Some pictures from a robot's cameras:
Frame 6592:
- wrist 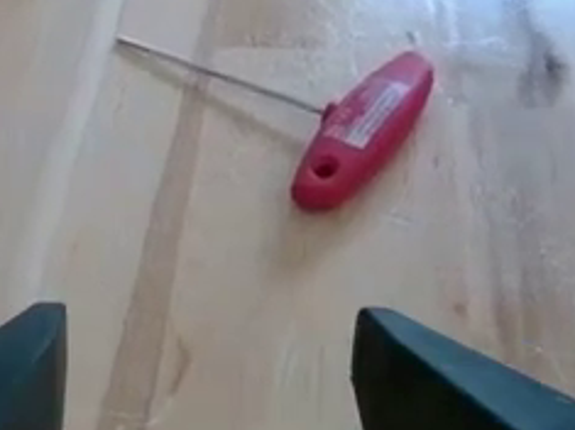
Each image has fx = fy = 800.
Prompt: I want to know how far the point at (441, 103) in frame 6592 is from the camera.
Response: About 309 mm.

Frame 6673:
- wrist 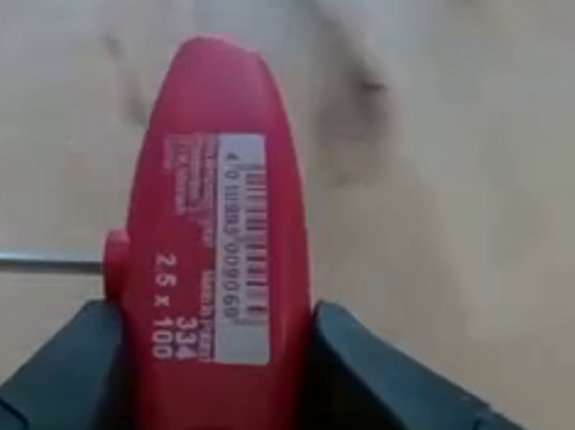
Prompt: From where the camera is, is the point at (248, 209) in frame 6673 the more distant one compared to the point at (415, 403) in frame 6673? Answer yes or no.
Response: yes

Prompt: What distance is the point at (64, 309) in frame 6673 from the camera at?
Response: The camera is 134 mm from the point at (64, 309) in frame 6673.

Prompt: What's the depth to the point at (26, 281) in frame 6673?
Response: The depth is 135 mm.

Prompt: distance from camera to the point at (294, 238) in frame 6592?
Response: The point at (294, 238) in frame 6592 sits about 267 mm away.

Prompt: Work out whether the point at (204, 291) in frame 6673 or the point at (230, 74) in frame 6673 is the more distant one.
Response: The point at (230, 74) in frame 6673, by depth.

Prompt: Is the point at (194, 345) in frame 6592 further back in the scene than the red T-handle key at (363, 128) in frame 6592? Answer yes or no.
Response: no

